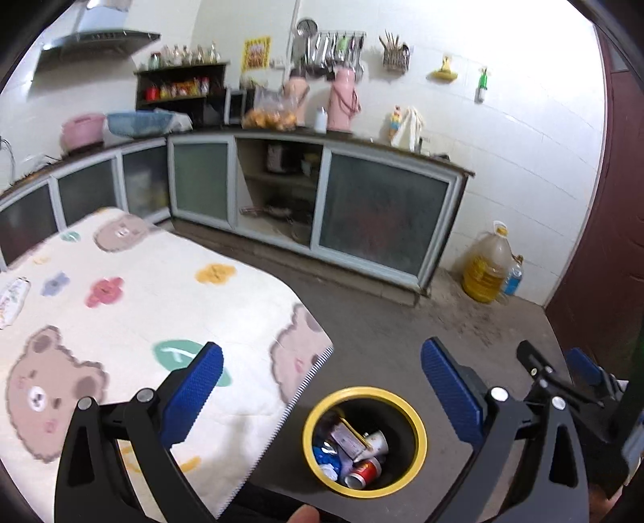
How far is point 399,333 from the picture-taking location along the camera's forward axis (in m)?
1.07

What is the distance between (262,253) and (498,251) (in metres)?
1.44

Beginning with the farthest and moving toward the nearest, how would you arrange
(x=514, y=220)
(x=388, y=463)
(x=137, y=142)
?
(x=514, y=220), (x=137, y=142), (x=388, y=463)

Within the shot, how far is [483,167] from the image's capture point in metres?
1.20

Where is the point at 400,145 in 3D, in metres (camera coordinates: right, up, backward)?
(0.398, 0.654, -1.095)

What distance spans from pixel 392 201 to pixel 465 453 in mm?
1069

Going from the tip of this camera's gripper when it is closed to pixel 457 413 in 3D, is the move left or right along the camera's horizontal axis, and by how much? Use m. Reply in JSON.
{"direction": "right", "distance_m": 0.051}

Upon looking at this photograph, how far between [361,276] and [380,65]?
4.405 feet

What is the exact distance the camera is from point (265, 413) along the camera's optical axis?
0.25 meters

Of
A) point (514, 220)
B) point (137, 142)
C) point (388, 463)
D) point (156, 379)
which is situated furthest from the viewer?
point (514, 220)

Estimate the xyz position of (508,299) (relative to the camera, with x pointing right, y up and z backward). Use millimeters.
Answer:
(1361, -187, -1431)

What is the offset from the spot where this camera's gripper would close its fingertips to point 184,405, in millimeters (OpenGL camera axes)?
(-50, -13, 60)

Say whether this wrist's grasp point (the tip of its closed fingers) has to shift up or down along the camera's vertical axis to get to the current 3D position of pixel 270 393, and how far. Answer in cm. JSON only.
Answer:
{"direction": "down", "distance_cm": 11.1}

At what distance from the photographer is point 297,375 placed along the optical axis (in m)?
0.32

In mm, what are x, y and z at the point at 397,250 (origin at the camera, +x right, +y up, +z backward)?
(360, 113, -1136)

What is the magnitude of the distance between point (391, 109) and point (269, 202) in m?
1.04

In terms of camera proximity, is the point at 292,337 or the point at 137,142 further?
the point at 137,142

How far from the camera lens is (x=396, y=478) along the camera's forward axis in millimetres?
397

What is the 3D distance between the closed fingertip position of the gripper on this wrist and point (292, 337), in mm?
231

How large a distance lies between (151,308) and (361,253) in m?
1.04

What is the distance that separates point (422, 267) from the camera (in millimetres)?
1119

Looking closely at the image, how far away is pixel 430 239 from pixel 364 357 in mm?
591

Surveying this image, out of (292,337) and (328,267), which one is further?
(328,267)

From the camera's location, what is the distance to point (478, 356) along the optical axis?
0.98 m

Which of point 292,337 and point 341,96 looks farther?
point 341,96

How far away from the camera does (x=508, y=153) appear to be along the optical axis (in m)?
1.08

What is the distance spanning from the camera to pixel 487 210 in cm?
131.8
